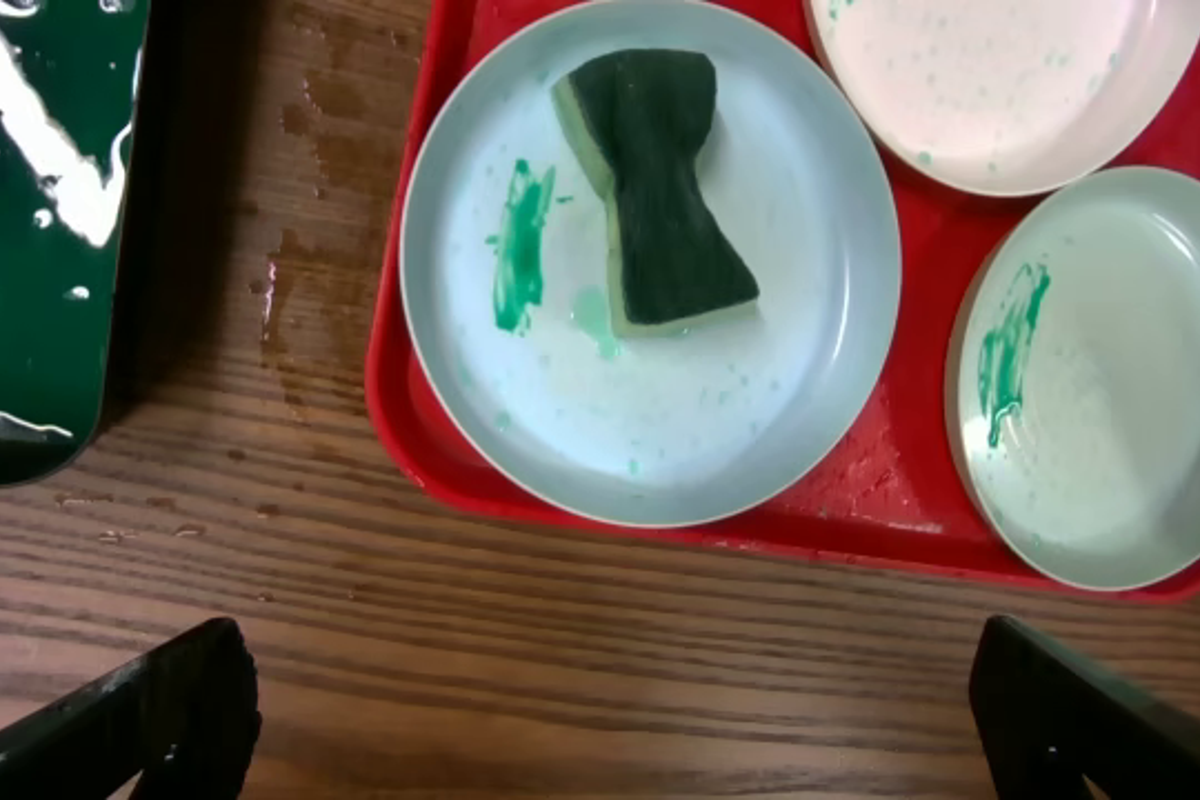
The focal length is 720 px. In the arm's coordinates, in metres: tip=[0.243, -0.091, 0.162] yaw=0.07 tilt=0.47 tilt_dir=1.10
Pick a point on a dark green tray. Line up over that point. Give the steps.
Dark green tray: at (7, 230)
Going straight down, the gripper lands at: (492, 473)
Gap right in the image ≈ -0.146 m
Gap up in the image ≈ 0.078 m
Image right, in the arm's axes = (cos(yaw), sin(yaw)) = (cos(0.07), sin(0.07)) = (0.998, 0.070)
Image up, in the arm's axes = (-sin(yaw), cos(yaw)) = (-0.070, 0.998)
Move = gap right × image right + gap up × image up = -0.146 × (0.998, 0.070) + 0.078 × (-0.070, 0.998) = (-0.151, 0.068) m
Goal = tip + move = (0.243, -0.091) + (-0.151, 0.068) = (0.092, -0.023) m
Distance to move = √((-0.151)² + 0.068²) = 0.166 m
Already lined up (within 0.02 m)? 0.166 ≥ 0.02, so no
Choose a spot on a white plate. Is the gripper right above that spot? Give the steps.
White plate: at (654, 434)
Going straight down, the gripper lands at: (492, 473)
Gap right in the image ≈ 0.061 m
Gap up in the image ≈ 0.013 m
Image right, in the arm's axes = (cos(yaw), sin(yaw)) = (cos(0.07), sin(0.07)) = (0.998, 0.070)
Image up, in the arm's axes = (-sin(yaw), cos(yaw)) = (-0.070, 0.998)
Move = gap right × image right + gap up × image up = 0.061 × (0.998, 0.070) + 0.013 × (-0.070, 0.998) = (0.060, 0.017) m
Goal = tip + move = (0.243, -0.091) + (0.060, 0.017) = (0.303, -0.074) m
Distance to move = √(0.060² + 0.017²) = 0.062 m
Lined up (within 0.02 m)? 0.062 ≥ 0.02, so no
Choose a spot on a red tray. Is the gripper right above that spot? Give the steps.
Red tray: at (876, 510)
Going straight down, the gripper lands at: (492, 473)
Gap right in the image ≈ 0.163 m
Gap up in the image ≈ -0.022 m
Image right, in the arm's axes = (cos(yaw), sin(yaw)) = (cos(0.07), sin(0.07)) = (0.998, 0.070)
Image up, in the arm's axes = (-sin(yaw), cos(yaw)) = (-0.070, 0.998)
Move = gap right × image right + gap up × image up = 0.163 × (0.998, 0.070) + (-0.022) × (-0.070, 0.998) = (0.164, -0.011) m
Goal = tip + move = (0.243, -0.091) + (0.164, -0.011) = (0.407, -0.102) m
Distance to move = √(0.164² + (-0.011)²) = 0.164 m
Lined up (within 0.02 m)? 0.164 ≥ 0.02, so no
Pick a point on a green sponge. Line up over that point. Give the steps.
Green sponge: at (636, 101)
Going straight down, the gripper lands at: (492, 473)
Gap right in the image ≈ 0.043 m
Gap up in the image ≈ 0.122 m
Image right, in the arm's axes = (cos(yaw), sin(yaw)) = (cos(0.07), sin(0.07)) = (0.998, 0.070)
Image up, in the arm's axes = (-sin(yaw), cos(yaw)) = (-0.070, 0.998)
Move = gap right × image right + gap up × image up = 0.043 × (0.998, 0.070) + 0.122 × (-0.070, 0.998) = (0.034, 0.125) m
Goal = tip + move = (0.243, -0.091) + (0.034, 0.125) = (0.277, 0.034) m
Distance to move = √(0.034² + 0.125²) = 0.130 m
Already lined up (within 0.02 m)? 0.130 ≥ 0.02, so no
